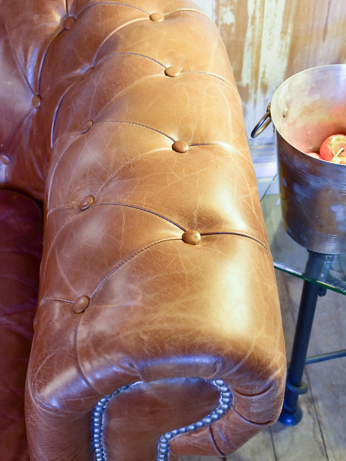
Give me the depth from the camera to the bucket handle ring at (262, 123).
About 35.1 in.
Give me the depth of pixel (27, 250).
About 39.7 in.
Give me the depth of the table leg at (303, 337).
About 41.4 in.
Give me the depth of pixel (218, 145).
About 30.6 in.
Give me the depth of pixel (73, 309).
About 27.5 in.
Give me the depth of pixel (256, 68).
About 47.7 in.
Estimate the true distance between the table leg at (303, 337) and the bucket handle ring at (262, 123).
About 15.2 in.
